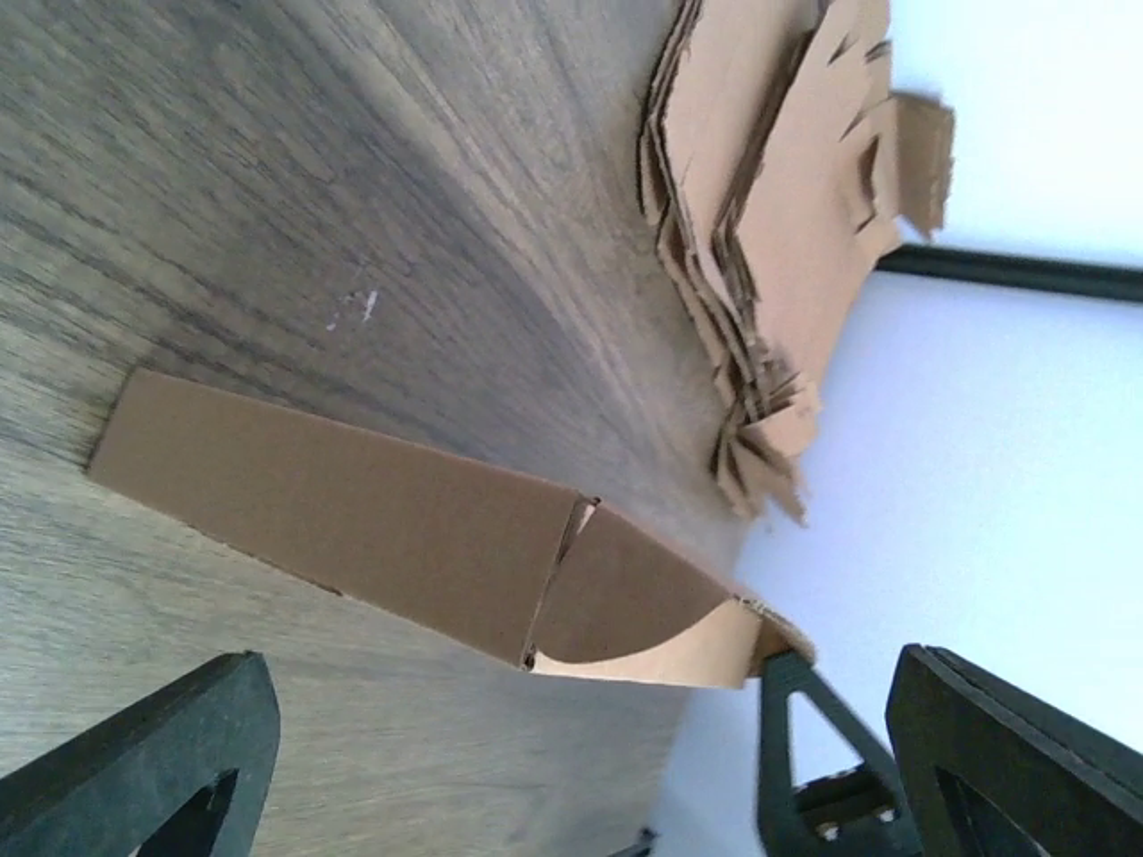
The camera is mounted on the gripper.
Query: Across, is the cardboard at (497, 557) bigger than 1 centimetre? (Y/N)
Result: Y
